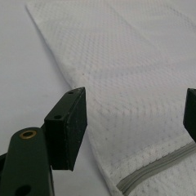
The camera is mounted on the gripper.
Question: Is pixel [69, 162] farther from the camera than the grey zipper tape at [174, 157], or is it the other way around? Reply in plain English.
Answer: Looking at pixel [69, 162] and the grey zipper tape at [174, 157], the one further back is the grey zipper tape at [174, 157].

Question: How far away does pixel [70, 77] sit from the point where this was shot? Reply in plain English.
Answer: Relative to the camera, pixel [70, 77] sits at a depth of 199 millimeters.

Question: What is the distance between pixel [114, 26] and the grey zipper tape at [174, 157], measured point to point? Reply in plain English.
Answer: Pixel [114, 26] and the grey zipper tape at [174, 157] sit about 217 millimeters from each other.

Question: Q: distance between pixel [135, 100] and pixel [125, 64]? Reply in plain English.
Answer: Pixel [135, 100] and pixel [125, 64] are 60 millimeters apart.

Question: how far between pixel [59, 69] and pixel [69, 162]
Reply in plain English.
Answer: distance from pixel [59, 69] to pixel [69, 162] is roughly 146 millimeters

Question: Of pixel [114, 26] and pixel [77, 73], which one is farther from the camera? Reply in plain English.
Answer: Out of pixel [77, 73] and pixel [114, 26], the one further from the camera is pixel [114, 26].

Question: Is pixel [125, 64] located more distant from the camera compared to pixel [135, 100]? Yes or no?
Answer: Yes.

